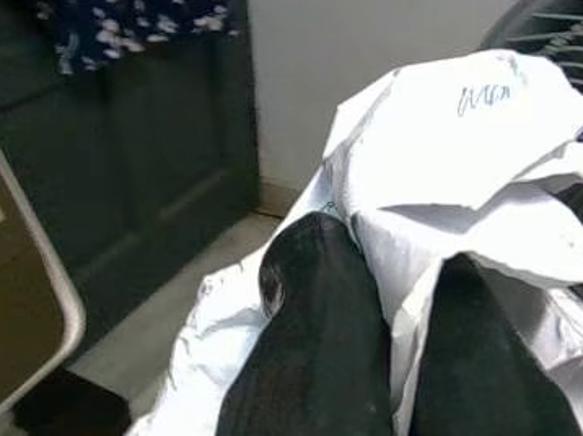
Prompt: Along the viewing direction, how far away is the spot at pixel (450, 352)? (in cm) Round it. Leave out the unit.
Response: 6

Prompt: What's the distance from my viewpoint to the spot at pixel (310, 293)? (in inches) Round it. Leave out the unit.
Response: 3

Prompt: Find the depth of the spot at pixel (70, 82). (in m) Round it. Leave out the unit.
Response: 1.09

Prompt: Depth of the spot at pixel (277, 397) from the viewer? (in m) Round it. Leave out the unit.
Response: 0.06

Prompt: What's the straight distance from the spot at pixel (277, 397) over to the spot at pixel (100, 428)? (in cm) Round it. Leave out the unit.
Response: 56

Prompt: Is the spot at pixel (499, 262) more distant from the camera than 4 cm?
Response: Yes.

